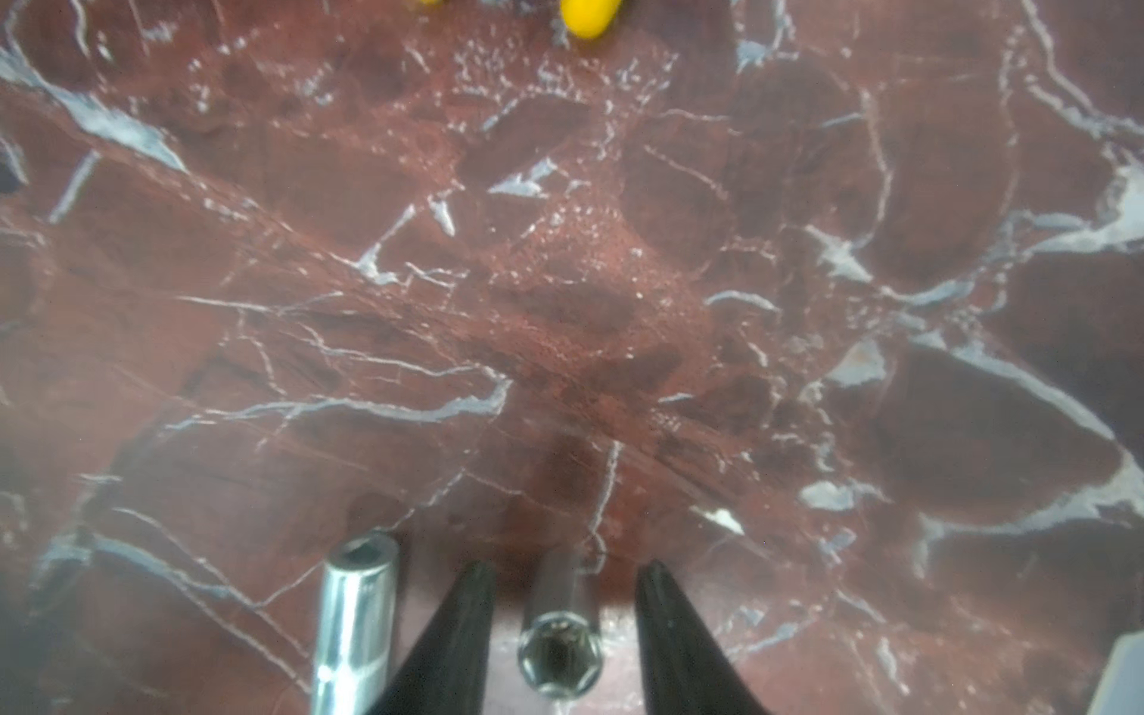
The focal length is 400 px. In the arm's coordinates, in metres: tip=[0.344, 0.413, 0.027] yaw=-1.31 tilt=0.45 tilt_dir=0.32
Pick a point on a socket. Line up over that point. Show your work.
Socket: at (561, 647)
Going straight down, the gripper lands at: (564, 581)
Offset right in the picture ≈ 0.000 m
Offset up in the picture ≈ -0.006 m
Picture right, in the arm's axes = (cos(yaw), sin(yaw)) = (cos(-1.31), sin(-1.31)) = (0.258, -0.966)
Picture up, in the arm's axes = (-sin(yaw), cos(yaw)) = (0.966, 0.258)
Move = offset right × picture right + offset up × picture up = 0.000 × (0.258, -0.966) + (-0.006) × (0.966, 0.258) = (-0.006, -0.002) m
Goal = tip + move = (0.344, 0.413) + (-0.006, -0.002) = (0.338, 0.411) m
Length of the move = √((-0.006)² + (-0.002)²) = 0.006 m
Lined up to begin with (within 0.02 m)? 0.006 < 0.02, so yes
